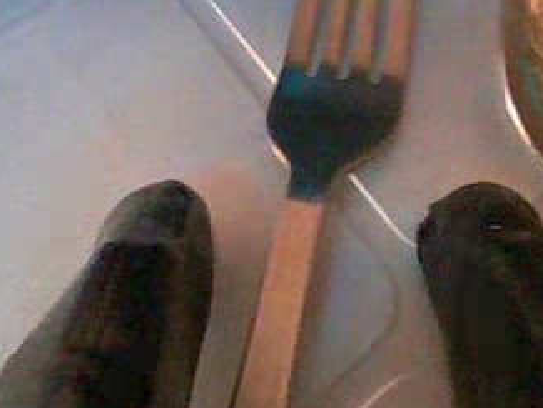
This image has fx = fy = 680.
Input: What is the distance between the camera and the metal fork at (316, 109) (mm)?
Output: 110
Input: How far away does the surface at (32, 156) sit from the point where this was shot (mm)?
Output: 122
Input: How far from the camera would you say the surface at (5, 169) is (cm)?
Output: 12.2
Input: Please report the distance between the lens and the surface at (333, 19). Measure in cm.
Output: 12.1
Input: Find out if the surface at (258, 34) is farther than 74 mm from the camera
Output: Yep.
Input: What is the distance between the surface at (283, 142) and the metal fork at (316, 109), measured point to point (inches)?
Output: 0.3
